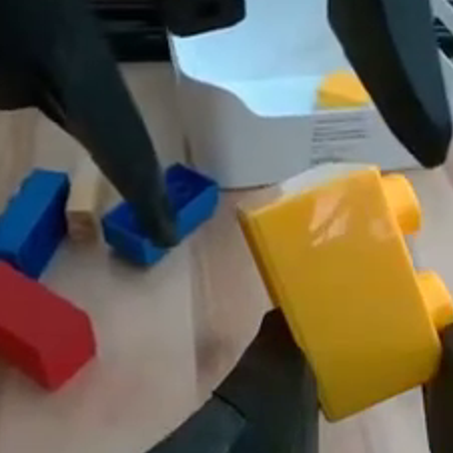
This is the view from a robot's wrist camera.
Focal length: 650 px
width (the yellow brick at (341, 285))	2 cm
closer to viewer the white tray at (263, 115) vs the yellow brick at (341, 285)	the yellow brick
